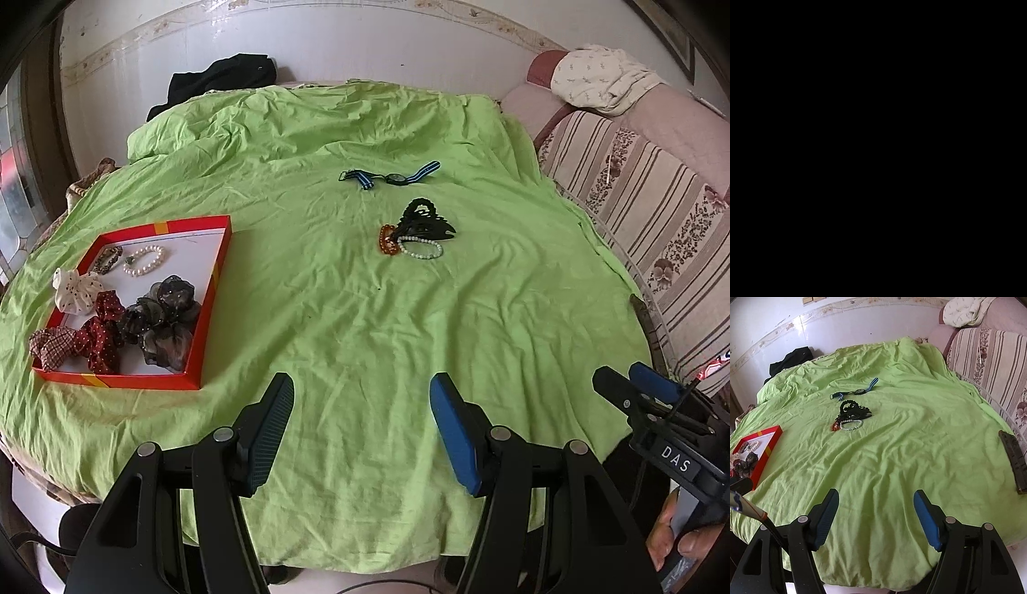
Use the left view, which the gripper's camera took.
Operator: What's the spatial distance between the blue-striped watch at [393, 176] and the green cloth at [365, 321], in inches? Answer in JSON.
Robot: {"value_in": 15.3}
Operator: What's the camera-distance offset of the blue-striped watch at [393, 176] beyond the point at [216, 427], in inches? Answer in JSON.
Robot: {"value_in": 14.0}
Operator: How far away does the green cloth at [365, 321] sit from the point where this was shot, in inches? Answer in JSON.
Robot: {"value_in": 11.6}
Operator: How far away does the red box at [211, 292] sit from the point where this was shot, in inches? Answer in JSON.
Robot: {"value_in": 11.0}
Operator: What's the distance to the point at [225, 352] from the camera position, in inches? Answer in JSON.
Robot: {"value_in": 9.8}
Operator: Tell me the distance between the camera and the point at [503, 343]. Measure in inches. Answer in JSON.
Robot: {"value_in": 11.2}
